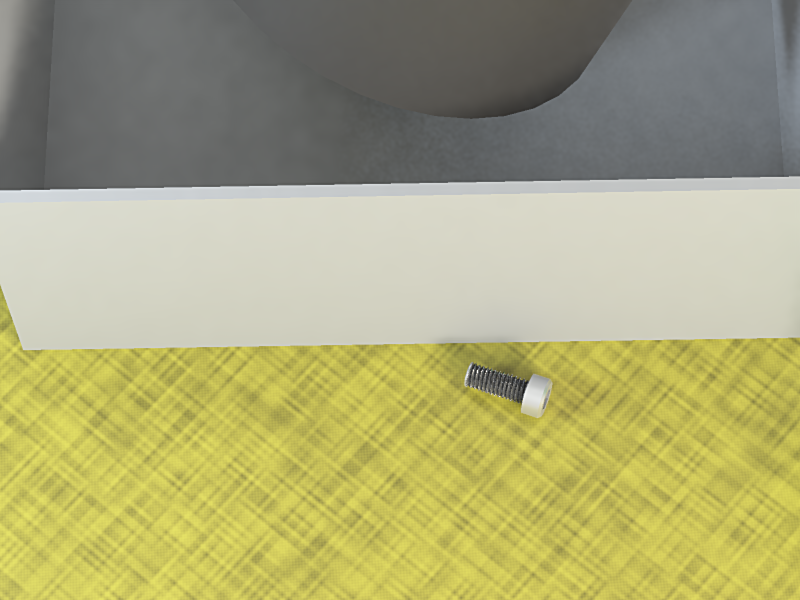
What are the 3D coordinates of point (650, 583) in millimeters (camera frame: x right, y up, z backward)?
(92, -104, -1054)

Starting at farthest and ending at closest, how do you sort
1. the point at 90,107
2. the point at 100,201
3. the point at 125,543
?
the point at 90,107
the point at 125,543
the point at 100,201

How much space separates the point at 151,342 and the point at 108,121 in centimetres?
10.1

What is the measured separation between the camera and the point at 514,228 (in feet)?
3.33

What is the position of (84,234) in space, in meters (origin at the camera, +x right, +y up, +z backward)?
(-0.112, 0.023, -1.017)

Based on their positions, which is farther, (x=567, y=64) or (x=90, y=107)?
(x=90, y=107)

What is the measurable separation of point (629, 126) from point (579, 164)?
0.03m

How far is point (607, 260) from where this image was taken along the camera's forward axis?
103.7 centimetres

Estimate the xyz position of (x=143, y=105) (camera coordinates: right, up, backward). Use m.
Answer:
(-0.102, 0.078, -1.146)

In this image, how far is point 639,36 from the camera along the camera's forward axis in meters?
1.15

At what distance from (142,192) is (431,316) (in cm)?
13.7

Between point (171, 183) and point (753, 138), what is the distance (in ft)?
0.75

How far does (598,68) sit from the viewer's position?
114.7 centimetres

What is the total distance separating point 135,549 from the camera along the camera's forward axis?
1066 millimetres

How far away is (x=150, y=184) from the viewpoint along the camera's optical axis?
1.13 metres

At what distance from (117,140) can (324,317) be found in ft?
0.41

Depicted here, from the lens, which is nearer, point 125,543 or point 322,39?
point 322,39

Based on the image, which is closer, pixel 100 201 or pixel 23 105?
pixel 100 201

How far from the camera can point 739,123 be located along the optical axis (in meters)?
1.13

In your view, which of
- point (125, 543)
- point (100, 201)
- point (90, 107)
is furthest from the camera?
point (90, 107)

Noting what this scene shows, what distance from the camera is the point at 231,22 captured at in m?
1.16

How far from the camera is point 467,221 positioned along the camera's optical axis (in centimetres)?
100.9

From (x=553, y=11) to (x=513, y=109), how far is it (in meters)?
0.06
